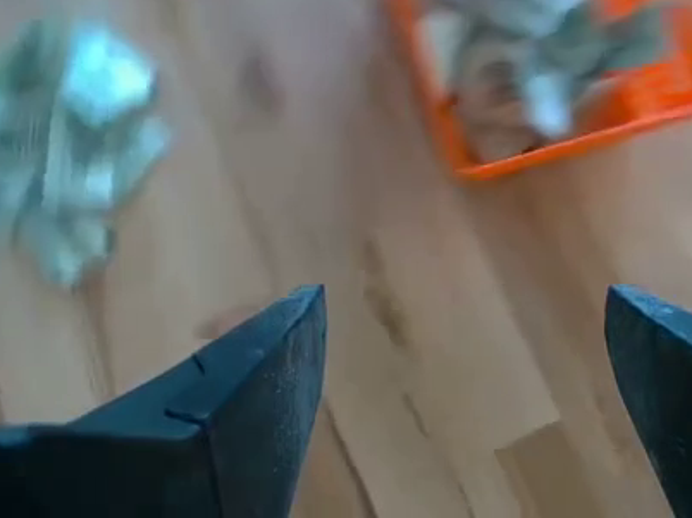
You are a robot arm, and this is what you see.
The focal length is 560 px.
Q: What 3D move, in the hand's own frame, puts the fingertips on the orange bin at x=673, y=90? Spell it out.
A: Right by one hundred millimetres / up by nineteen millimetres / forward by one hundred fifty-one millimetres.
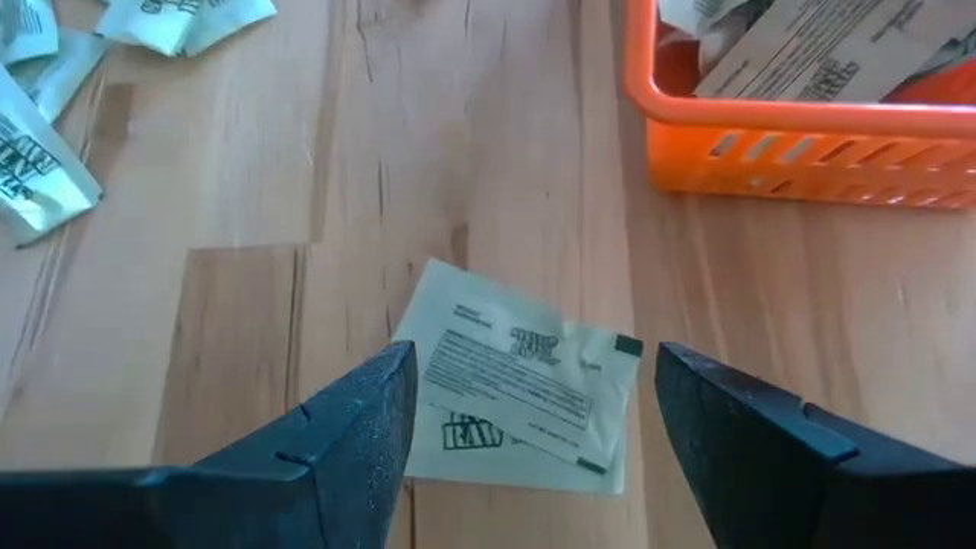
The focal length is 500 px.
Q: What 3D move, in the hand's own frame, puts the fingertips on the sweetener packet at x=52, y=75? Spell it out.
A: Left by one hundred sixty-eight millimetres / up by sixty-one millimetres / forward by ninety-three millimetres.
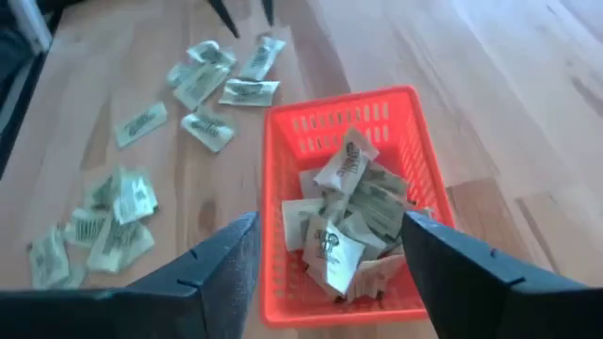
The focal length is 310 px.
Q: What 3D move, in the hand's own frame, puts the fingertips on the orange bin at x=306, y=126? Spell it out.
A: Left by ten millimetres / up by two millimetres / forward by one hundred forty-nine millimetres.
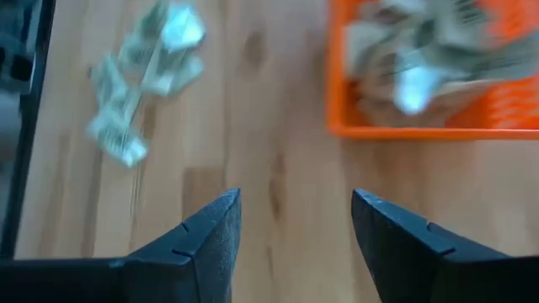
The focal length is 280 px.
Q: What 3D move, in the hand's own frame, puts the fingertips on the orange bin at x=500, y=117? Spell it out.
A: Right by one hundred twenty-eight millimetres / up by eighteen millimetres / forward by sixty-seven millimetres.
